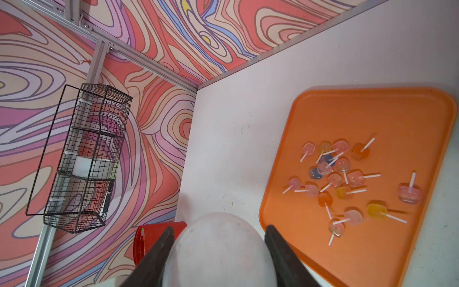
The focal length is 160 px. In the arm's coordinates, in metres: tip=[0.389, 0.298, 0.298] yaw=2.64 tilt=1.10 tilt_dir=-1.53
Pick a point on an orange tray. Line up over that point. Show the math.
Orange tray: at (408, 118)
Where the gripper would land: (222, 234)
Error right in the picture ≈ 0.124 m
Error up in the picture ≈ 0.142 m
Picture right, in the arm's axes = (cos(yaw), sin(yaw)) = (cos(2.64), sin(2.64)) = (-0.877, 0.481)
Picture up, in the arm's axes = (-sin(yaw), cos(yaw)) = (-0.481, -0.877)
Move = error right * picture right + error up * picture up = 0.124 * (-0.877, 0.481) + 0.142 * (-0.481, -0.877) = (-0.177, -0.065) m
New position = tip + move = (0.389, 0.298) + (-0.177, -0.065) = (0.212, 0.233) m
Length of the move = sqrt((-0.177)^2 + (-0.065)^2) = 0.189 m
Already lined up (within 0.02 m)? 0.189 >= 0.02, so no
